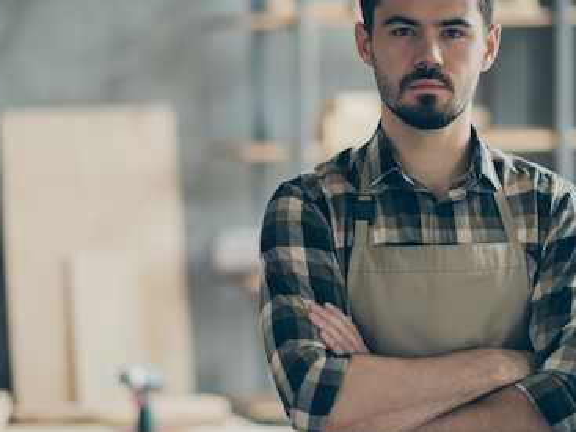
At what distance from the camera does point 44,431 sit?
3697 mm

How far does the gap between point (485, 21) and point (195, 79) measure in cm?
292

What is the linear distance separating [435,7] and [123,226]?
293 centimetres

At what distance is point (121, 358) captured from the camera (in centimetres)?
488

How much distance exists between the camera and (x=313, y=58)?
17.0 feet

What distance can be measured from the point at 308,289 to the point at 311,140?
275cm

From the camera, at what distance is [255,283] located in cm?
475

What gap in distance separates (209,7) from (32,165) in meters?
0.92

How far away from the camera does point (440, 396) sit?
86.1 inches

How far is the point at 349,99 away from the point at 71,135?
1073mm

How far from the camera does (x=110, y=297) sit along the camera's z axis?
488 centimetres

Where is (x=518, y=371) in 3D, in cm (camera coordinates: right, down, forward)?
(40, 27, 224)

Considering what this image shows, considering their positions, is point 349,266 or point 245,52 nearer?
point 349,266

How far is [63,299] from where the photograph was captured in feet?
16.0

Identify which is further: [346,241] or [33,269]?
[33,269]

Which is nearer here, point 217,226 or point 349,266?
point 349,266

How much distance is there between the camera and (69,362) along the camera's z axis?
4850 mm

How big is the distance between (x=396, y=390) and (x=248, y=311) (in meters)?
3.00

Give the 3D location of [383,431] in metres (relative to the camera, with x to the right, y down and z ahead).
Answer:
(0.16, 0.36, 2.17)

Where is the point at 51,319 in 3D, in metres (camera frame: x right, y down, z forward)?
(-0.89, 0.39, 4.88)

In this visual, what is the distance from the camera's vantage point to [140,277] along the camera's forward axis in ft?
16.3
